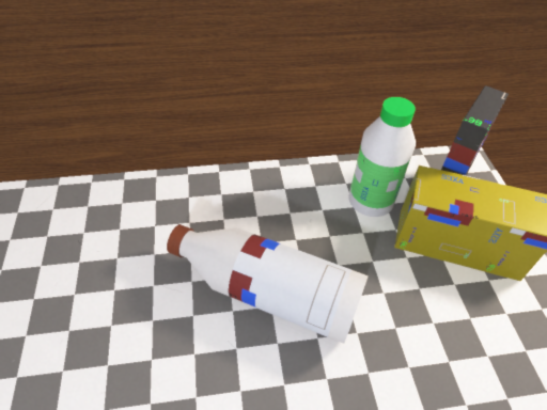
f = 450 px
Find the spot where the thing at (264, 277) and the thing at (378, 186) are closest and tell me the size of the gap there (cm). 10.4
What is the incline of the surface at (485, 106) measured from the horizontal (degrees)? 0
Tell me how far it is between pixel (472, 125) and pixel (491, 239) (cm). 11.0
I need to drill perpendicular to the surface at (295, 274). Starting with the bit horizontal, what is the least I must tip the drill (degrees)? 77
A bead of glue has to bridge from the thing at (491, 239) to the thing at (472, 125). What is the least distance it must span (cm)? 0.6
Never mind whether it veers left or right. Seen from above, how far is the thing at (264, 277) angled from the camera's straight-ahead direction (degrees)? 69
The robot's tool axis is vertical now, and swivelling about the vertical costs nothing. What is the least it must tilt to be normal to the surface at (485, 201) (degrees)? 0
